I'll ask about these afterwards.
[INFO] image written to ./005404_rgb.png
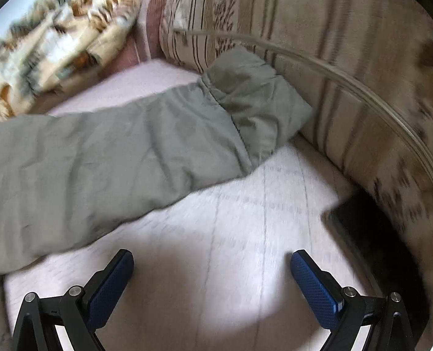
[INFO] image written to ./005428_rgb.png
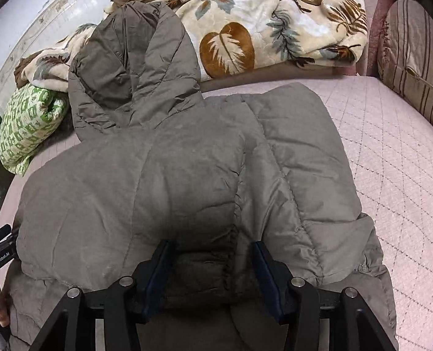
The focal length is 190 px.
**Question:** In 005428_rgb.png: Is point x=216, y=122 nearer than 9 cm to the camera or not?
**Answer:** no

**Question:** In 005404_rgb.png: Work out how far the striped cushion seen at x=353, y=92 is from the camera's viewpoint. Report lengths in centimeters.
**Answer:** 9.6

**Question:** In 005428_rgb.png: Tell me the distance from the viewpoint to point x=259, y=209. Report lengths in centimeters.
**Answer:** 10.9

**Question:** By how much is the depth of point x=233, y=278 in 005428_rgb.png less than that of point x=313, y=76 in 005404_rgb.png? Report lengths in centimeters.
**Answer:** 2.4

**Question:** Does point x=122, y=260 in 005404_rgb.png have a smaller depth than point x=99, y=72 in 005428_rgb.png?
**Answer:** yes

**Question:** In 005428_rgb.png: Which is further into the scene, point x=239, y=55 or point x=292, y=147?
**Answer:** point x=239, y=55

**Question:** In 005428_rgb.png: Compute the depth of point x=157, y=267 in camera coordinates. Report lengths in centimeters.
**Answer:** 8.0

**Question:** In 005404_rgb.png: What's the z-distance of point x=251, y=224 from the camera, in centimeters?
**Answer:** 12.4

